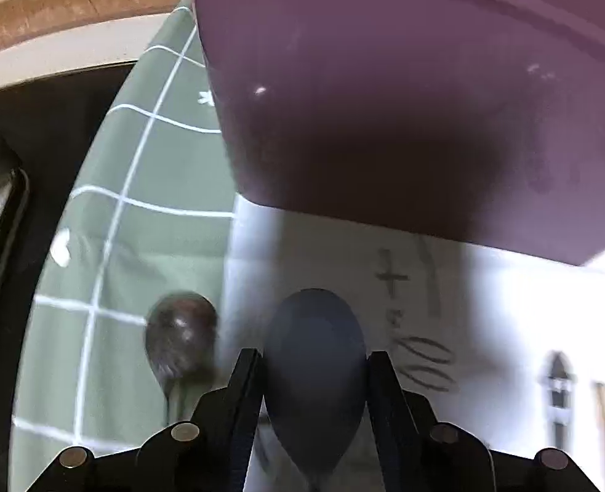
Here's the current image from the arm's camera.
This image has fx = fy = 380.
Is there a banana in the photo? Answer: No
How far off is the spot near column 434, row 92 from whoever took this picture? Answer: around 3.4 inches
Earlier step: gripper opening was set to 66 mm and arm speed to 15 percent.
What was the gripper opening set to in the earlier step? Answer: 66 mm
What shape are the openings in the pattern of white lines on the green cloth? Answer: Roughly square or rectangular
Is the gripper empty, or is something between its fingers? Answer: Something is between its fingers
